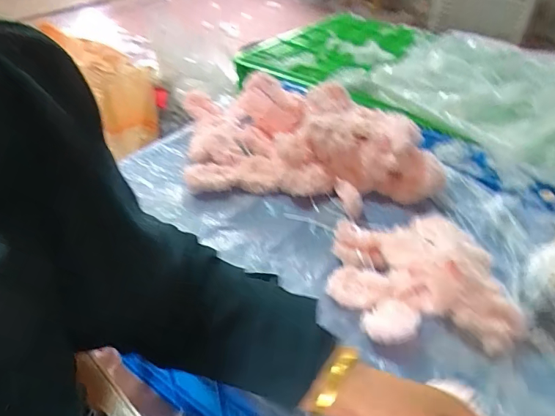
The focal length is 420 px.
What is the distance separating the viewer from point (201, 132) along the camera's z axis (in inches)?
32.60

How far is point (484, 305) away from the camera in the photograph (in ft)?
1.708

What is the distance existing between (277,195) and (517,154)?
52.3 cm

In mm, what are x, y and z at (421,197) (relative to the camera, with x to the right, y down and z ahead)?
(262, -20, 751)

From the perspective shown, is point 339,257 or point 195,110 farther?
point 195,110

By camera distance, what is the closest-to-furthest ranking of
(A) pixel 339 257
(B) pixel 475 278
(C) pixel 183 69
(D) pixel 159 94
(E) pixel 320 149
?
(B) pixel 475 278, (A) pixel 339 257, (E) pixel 320 149, (C) pixel 183 69, (D) pixel 159 94

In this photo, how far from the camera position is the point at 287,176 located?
29.77 inches

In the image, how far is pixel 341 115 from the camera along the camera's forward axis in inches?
29.61

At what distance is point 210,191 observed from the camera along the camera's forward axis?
0.728 meters

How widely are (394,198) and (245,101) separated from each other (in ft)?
1.124

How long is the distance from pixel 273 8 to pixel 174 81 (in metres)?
1.783

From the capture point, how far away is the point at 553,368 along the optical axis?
1.650ft

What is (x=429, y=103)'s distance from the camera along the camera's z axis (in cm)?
101.5

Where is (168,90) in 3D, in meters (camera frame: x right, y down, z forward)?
(-0.284, -0.308, 1.117)

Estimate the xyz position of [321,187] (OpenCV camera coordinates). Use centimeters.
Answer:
(7.5, -3.6, 71.3)

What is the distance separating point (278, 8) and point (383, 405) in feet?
8.793

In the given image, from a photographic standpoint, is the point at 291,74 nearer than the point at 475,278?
No

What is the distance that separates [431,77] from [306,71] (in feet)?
1.049

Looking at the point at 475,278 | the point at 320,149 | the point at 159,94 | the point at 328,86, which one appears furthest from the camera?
the point at 159,94

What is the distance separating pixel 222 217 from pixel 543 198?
1.918 feet

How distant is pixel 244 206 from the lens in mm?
719

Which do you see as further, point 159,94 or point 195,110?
point 159,94

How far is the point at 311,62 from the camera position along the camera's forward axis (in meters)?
1.175
